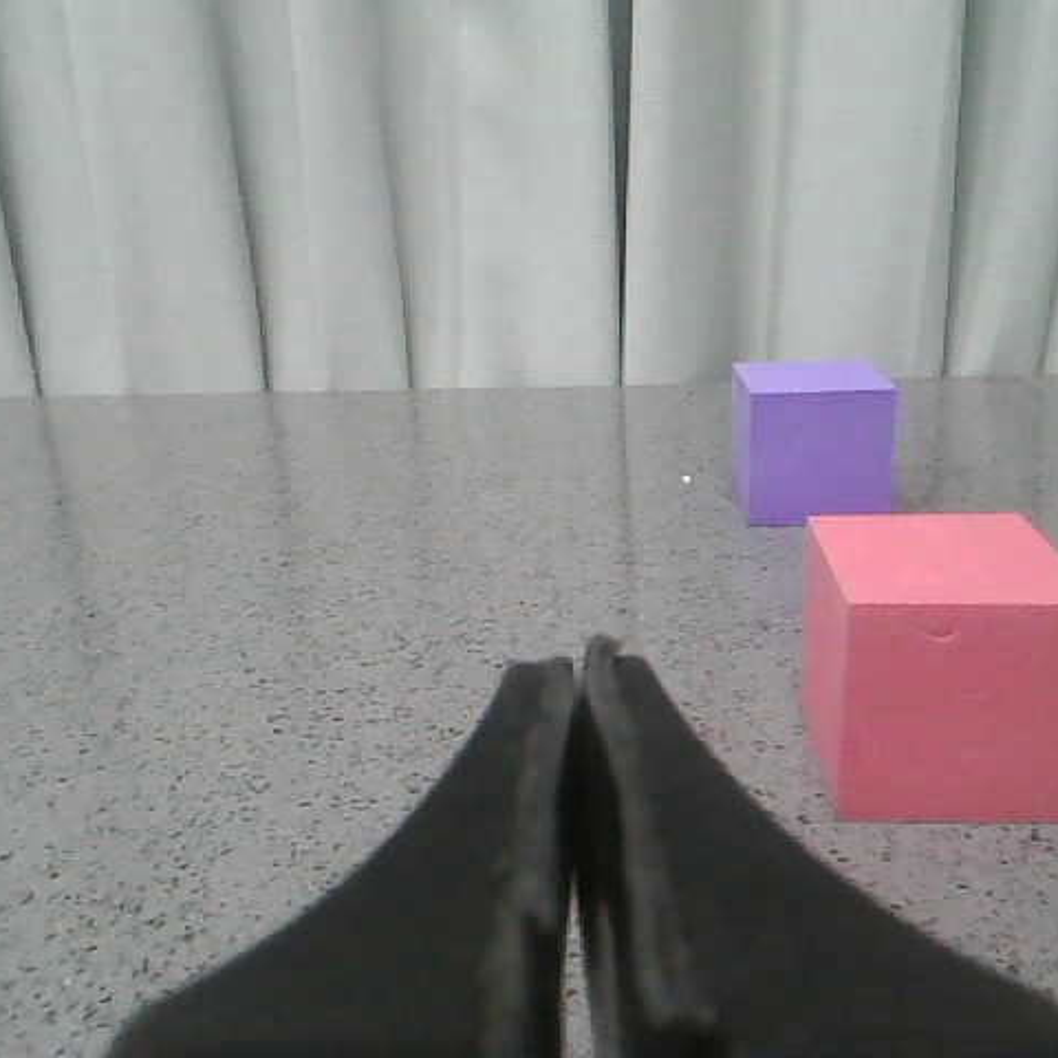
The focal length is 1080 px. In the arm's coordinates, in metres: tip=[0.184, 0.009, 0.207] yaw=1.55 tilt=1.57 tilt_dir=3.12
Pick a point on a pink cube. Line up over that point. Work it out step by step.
Pink cube: pixel (948, 664)
Spot straight below the gripper: below the picture
Gap right in the picture ≈ 0.090 m
Gap up in the picture ≈ 0.130 m
Picture right, in the arm's axes = (cos(yaw), sin(yaw)) = (cos(1.55), sin(1.55)) = (0.021, 1.000)
Picture up, in the arm's axes = (-sin(yaw), cos(yaw)) = (-1.000, 0.021)
Move = gap right × picture right + gap up × picture up = 0.090 × (0.021, 1.000) + 0.130 × (-1.000, 0.021) = (-0.128, 0.093) m
Target = tip + move = (0.184, 0.009) + (-0.128, 0.093) = (0.056, 0.102) m
Distance to move = √((-0.128)² + 0.093²) = 0.158 m
Lined up to begin with (within 0.02 m)? 0.158 ≥ 0.02, so no
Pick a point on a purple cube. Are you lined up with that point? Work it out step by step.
Purple cube: pixel (816, 437)
Spot straight below the gripper: below the picture
Gap right in the picture ≈ 0.104 m
Gap up in the picture ≈ 0.332 m
Picture right, in the arm's axes = (cos(yaw), sin(yaw)) = (cos(1.55), sin(1.55)) = (0.021, 1.000)
Picture up, in the arm's axes = (-sin(yaw), cos(yaw)) = (-1.000, 0.021)
Move = gap right × picture right + gap up × picture up = 0.104 × (0.021, 1.000) + 0.332 × (-1.000, 0.021) = (-0.330, 0.111) m
Target = tip + move = (0.184, 0.009) + (-0.330, 0.111) = (-0.146, 0.120) m
Distance to move = √((-0.330)² + 0.111²) = 0.348 m
Lined up (within 0.02 m)? 0.348 ≥ 0.02, so no
